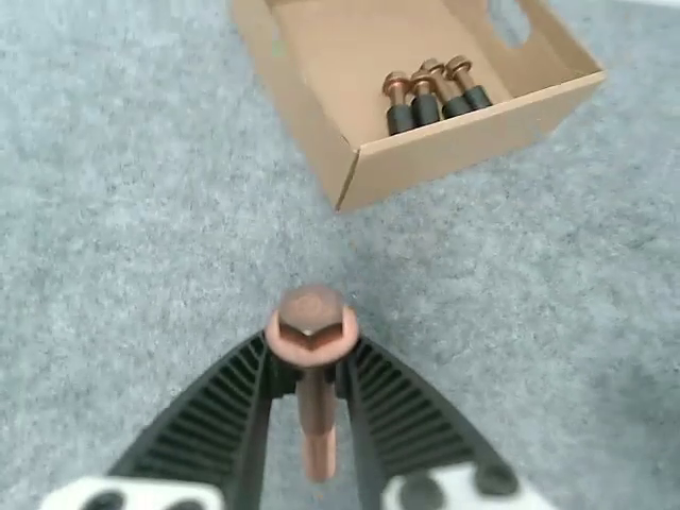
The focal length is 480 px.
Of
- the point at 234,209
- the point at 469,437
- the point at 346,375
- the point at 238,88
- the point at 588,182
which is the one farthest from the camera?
the point at 588,182

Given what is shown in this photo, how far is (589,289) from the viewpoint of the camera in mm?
326

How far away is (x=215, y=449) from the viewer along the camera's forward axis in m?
0.085

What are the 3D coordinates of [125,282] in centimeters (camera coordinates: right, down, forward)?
(-11.7, 1.5, 26.4)

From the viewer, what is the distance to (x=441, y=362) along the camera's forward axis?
0.931ft

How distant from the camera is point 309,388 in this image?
0.387ft

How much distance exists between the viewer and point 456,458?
0.082m

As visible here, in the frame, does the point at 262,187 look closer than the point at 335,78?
Yes

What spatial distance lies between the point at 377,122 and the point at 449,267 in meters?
0.117

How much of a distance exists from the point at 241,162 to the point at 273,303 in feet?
0.321

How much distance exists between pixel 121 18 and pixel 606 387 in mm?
405

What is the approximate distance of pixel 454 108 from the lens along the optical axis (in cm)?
34.5

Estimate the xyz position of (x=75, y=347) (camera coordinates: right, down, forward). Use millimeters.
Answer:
(-134, 48, 246)

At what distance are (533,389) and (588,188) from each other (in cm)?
16.6

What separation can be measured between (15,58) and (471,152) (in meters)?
0.302

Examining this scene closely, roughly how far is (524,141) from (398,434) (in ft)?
1.038

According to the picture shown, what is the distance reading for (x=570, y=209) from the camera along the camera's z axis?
351 mm

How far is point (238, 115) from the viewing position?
0.325 m

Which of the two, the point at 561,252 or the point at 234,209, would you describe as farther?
the point at 561,252

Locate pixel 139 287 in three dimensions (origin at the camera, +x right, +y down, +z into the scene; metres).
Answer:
(-0.110, 0.018, 0.265)

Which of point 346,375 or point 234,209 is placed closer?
point 346,375

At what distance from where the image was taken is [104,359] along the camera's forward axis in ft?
0.810

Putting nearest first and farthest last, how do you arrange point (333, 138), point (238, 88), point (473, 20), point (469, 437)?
1. point (469, 437)
2. point (333, 138)
3. point (238, 88)
4. point (473, 20)
